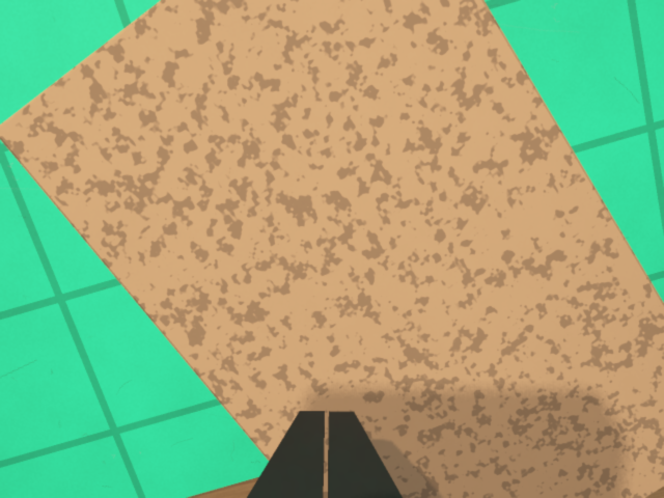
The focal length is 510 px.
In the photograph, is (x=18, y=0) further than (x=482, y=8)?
Yes

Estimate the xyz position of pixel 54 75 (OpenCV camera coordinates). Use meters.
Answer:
(-0.077, -0.048, 0.143)

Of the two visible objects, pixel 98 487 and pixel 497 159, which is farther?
pixel 98 487

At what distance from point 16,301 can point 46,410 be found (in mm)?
36

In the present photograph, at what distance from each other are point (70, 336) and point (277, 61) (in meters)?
0.106

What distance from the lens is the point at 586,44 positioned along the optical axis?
147mm

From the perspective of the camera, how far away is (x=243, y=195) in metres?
0.119

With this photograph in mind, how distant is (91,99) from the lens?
4.48 inches

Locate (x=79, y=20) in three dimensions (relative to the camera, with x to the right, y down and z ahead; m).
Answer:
(-0.069, -0.063, 0.140)

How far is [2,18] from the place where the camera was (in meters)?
0.139

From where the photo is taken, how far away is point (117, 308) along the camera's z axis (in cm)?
15.6

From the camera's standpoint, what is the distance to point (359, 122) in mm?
117

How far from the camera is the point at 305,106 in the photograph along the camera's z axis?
116 millimetres

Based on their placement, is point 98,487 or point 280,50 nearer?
point 280,50

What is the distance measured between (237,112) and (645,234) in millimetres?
129

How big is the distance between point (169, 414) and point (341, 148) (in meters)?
0.104

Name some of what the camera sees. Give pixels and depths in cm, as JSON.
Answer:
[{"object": "box", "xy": [365, 238], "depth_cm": 12.2}]

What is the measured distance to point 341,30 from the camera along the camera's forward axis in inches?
4.46
